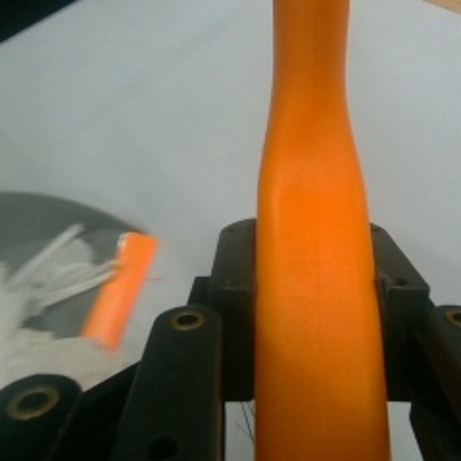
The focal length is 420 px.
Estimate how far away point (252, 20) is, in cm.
32.2
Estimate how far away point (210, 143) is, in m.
0.261
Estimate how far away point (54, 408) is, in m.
0.056
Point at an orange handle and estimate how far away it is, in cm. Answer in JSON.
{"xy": [321, 413], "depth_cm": 6.8}
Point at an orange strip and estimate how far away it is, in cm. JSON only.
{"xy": [106, 323], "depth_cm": 20.6}
